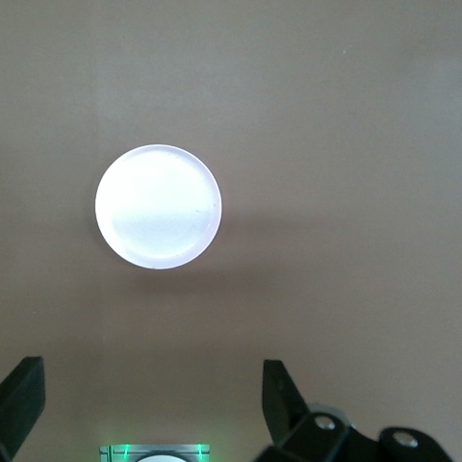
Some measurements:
Q: Is the plate at (158, 199) within a radius of 85 cm around the gripper fingertips? Answer yes or no.
A: yes
